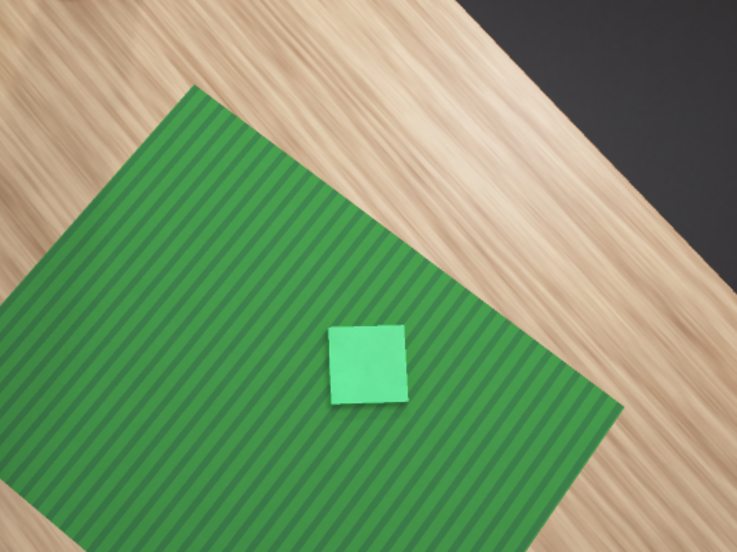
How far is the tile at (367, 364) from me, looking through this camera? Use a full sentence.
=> The tile at (367, 364) has a depth from the camera of 65.9 cm.
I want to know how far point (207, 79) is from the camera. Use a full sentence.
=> The depth at point (207, 79) is 70.0 cm.
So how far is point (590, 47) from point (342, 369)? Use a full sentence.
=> Measured point to point, point (590, 47) and point (342, 369) are 122.0 cm apart.
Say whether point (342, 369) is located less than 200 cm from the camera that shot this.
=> yep
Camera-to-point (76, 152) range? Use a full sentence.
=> The camera is separated from point (76, 152) by 67.7 cm.
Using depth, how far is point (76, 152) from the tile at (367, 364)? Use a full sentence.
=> The straight-line distance between point (76, 152) and the tile at (367, 364) is 29.2 cm.
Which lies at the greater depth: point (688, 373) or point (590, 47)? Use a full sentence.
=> Checking point (688, 373) against point (590, 47), the farther from the camera turns out to be point (590, 47).
